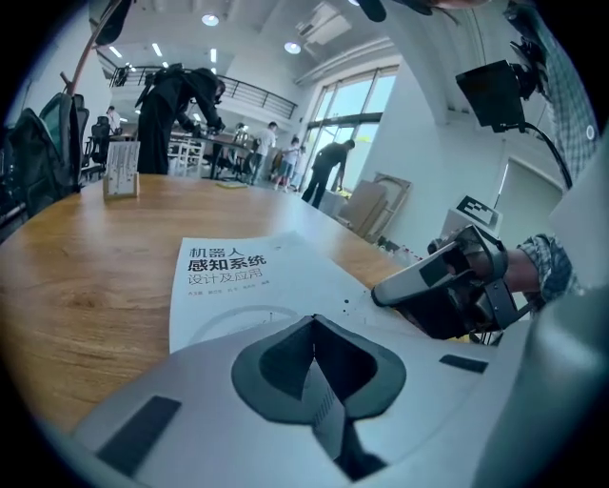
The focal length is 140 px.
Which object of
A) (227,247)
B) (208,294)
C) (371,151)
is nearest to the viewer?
(208,294)

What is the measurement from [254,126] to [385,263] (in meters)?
6.537

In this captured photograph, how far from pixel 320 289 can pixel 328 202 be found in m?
2.805

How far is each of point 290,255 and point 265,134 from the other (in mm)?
3679

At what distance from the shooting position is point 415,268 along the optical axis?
11.6cm

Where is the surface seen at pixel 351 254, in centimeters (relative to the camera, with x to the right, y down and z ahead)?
(10.4, 2.4, 35.2)

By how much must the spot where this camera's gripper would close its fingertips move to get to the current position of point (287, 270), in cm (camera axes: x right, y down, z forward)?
(-3.8, -1.8, 8.4)

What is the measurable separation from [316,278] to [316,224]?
0.301m

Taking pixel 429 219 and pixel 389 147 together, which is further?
pixel 389 147

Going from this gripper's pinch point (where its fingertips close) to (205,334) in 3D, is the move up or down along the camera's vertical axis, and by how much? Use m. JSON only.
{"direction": "down", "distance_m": 0.019}

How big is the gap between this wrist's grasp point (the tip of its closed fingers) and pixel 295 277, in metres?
0.079

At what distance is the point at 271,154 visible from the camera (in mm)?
4740

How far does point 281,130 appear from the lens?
189.31 inches

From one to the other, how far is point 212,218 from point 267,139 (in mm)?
3535

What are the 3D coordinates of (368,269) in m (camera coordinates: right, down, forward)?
(0.130, 0.055, 0.305)

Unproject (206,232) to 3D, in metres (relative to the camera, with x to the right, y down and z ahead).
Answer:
(-0.180, -0.022, 0.220)

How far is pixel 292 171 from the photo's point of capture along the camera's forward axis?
4158mm

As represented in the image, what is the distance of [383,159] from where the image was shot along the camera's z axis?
2364 mm

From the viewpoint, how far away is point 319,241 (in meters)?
0.348

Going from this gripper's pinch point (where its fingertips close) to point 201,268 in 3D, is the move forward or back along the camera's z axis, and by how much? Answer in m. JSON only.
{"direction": "forward", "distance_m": 0.029}

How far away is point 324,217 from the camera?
2.048ft

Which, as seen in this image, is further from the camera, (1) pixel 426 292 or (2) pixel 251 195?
(2) pixel 251 195

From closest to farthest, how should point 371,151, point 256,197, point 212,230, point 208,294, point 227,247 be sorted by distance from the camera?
1. point 208,294
2. point 227,247
3. point 212,230
4. point 256,197
5. point 371,151

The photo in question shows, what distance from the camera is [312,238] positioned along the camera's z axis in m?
0.352

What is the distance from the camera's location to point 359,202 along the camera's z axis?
2.561 meters

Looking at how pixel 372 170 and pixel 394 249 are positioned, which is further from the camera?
pixel 372 170

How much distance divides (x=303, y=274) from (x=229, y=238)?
0.469 ft
